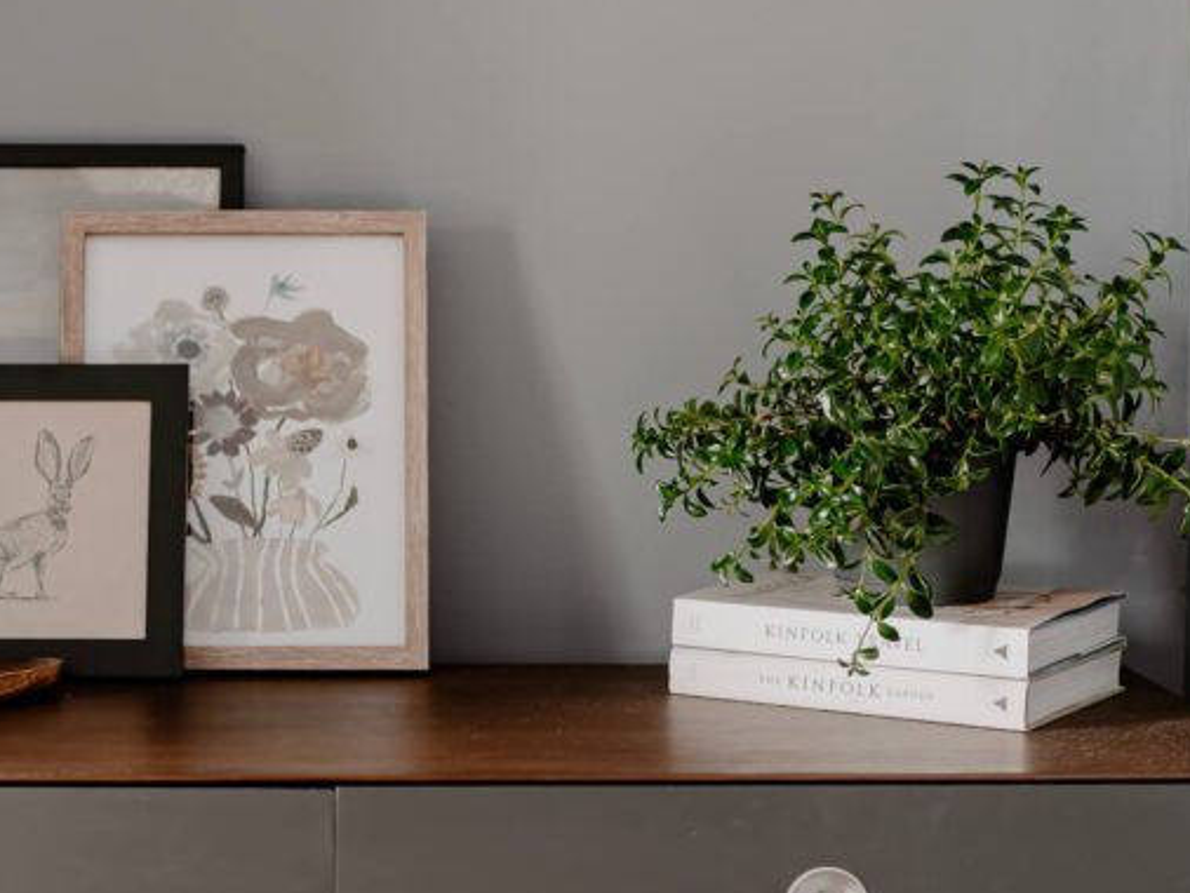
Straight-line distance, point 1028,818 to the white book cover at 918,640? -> roughly 0.20m
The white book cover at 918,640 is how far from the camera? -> roughly 2.15m
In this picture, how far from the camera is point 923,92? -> roughly 2.45m
